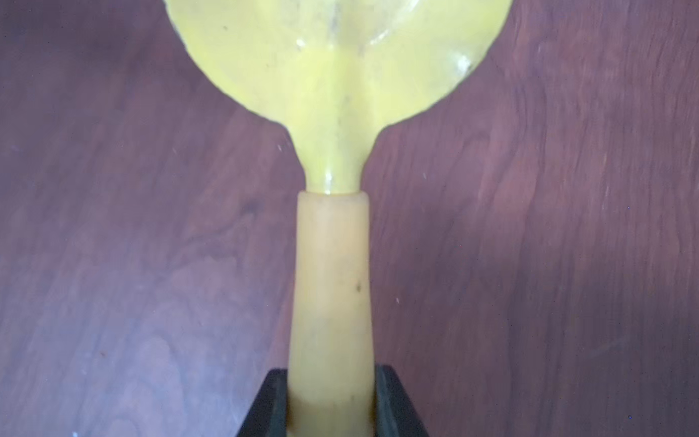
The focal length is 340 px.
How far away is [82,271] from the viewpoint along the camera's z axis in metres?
0.17

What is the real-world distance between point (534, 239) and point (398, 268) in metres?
0.07

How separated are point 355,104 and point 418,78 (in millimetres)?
18

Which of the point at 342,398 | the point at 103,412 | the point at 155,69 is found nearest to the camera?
the point at 342,398

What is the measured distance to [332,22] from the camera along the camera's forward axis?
3.34 inches

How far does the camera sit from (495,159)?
0.622ft

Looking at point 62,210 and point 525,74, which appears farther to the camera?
point 525,74

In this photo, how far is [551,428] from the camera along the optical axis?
170mm

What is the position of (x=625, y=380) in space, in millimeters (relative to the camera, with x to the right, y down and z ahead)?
(134, 73, 176)

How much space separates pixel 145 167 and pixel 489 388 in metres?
0.20

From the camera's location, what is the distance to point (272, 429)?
0.242ft

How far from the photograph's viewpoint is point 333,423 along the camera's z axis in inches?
2.90

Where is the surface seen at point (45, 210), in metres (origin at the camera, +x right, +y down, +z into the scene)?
(-0.159, -0.004, 0.170)

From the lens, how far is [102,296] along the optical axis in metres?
0.17

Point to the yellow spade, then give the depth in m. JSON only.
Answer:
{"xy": [336, 30], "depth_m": 0.085}

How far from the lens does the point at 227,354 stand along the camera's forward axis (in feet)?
0.54

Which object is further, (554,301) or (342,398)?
(554,301)

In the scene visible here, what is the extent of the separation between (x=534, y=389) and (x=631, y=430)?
0.05m
